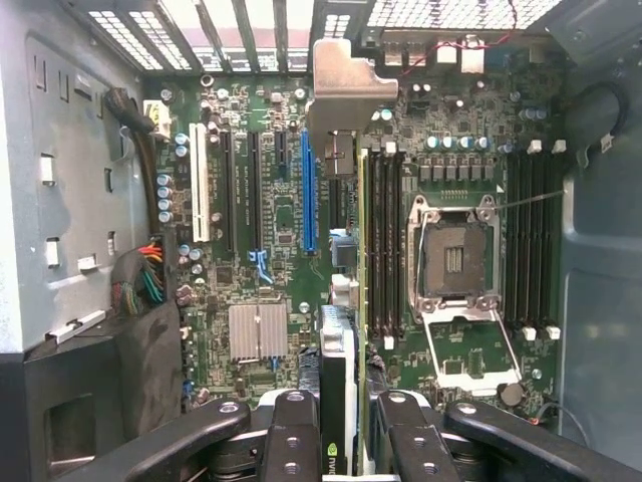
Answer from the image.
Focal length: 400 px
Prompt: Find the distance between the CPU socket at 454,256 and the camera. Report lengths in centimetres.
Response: 31.7 cm

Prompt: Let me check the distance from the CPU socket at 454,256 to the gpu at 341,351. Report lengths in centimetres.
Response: 21.9 cm

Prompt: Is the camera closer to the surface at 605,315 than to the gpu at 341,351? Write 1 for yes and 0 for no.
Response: 0

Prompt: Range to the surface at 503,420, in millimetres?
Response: 94 mm

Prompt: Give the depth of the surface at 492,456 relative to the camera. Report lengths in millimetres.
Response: 93 mm

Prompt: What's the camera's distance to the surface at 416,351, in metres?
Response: 0.322 m

